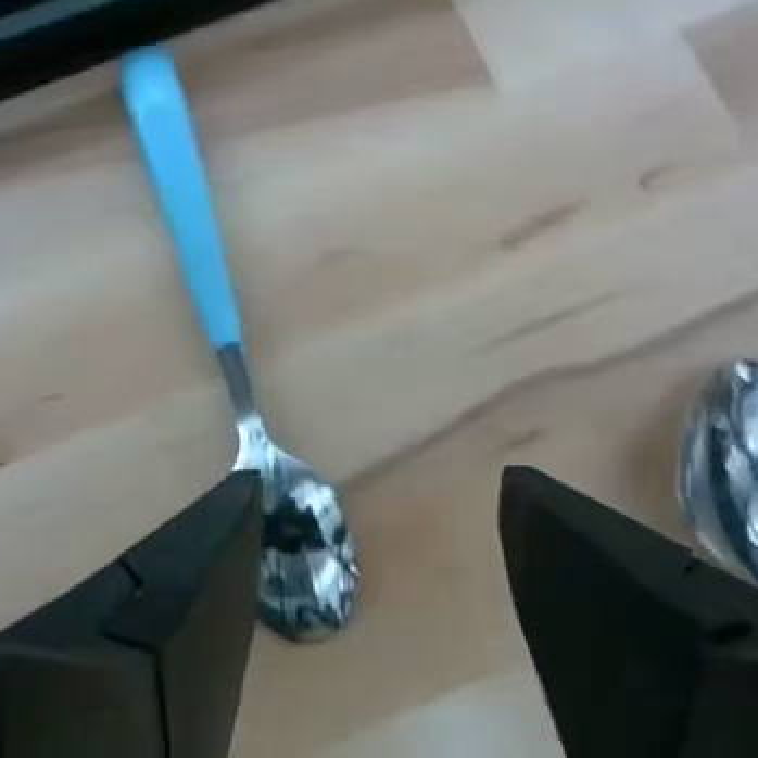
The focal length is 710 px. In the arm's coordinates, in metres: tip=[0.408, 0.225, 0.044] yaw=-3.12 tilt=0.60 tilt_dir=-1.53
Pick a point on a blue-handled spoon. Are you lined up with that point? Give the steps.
Blue-handled spoon: at (231, 379)
Spot straight below the gripper: (367, 515)
Gap right in the picture ≈ -0.032 m
Gap up in the picture ≈ 0.033 m
Picture right, in the arm's axes = (cos(yaw), sin(yaw)) = (cos(-3.12), sin(-3.12)) = (-1.000, -0.022)
Picture up, in the arm's axes = (-sin(yaw), cos(yaw)) = (0.022, -1.000)
Move = gap right × picture right + gap up × picture up = -0.032 × (-1.000, -0.022) + 0.033 × (0.022, -1.000) = (0.033, -0.032) m
Target = tip + move = (0.408, 0.225) + (0.033, -0.032) = (0.441, 0.193) m
Length of the move = √(0.033² + (-0.032)²) = 0.046 m
Lined up (within 0.02 m)? 0.046 ≥ 0.02, so no
